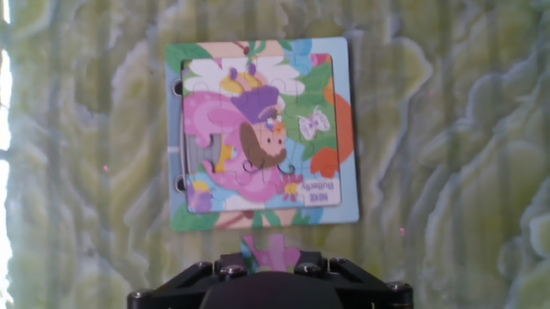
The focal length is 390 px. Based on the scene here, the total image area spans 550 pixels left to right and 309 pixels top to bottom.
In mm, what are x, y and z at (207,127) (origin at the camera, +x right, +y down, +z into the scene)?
(-55, -18, 305)

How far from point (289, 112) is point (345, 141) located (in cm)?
5.0

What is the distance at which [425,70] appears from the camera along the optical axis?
1.035 feet

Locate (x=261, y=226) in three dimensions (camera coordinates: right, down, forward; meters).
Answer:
(-0.012, 0.059, 0.301)

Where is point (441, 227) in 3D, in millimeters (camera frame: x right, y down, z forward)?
(129, 60, 307)

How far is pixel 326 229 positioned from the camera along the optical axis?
30.5cm

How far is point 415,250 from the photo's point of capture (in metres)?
0.305

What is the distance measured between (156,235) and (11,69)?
178 mm

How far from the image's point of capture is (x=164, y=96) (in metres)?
0.312

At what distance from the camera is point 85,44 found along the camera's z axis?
1.032 ft

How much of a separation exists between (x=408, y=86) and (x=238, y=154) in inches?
5.82

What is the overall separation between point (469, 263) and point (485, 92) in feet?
0.451

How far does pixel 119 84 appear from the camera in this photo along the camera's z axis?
312mm

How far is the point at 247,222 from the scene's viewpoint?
0.987 feet

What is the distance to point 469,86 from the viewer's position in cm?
31.5

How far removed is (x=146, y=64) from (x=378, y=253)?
0.238 metres

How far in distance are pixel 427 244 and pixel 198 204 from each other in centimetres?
18.2

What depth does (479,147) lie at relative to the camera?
31.2cm
